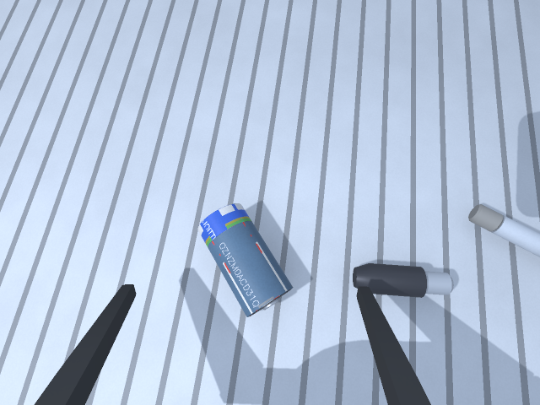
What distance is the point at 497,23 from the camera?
0.212 metres

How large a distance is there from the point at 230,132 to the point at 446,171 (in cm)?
12.9

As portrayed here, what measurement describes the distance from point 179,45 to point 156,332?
0.599 ft

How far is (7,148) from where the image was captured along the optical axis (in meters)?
0.199

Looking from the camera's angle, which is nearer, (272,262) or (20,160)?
(272,262)

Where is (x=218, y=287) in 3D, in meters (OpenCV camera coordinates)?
(-0.027, 0.045, 0.168)

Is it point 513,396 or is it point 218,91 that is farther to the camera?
point 218,91

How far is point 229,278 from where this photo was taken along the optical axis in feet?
0.489

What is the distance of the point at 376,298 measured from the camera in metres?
0.163

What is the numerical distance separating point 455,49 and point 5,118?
0.296 metres

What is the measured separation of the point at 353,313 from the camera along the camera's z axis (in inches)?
6.35

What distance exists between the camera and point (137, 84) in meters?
0.210

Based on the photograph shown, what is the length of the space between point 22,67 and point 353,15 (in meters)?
0.230

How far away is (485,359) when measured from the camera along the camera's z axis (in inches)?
6.00

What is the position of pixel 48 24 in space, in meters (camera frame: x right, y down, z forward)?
(-0.160, -0.128, 0.229)

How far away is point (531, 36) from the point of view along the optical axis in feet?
0.680

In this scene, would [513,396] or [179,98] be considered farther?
[179,98]
